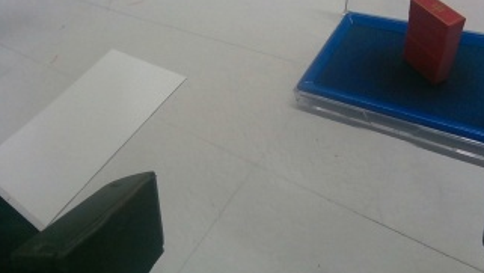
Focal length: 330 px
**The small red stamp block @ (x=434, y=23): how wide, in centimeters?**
3.0

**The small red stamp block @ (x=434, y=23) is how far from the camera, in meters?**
0.178

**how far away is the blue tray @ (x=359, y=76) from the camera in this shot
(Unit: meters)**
0.218

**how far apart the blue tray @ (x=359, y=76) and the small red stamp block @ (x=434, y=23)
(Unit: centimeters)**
5.5

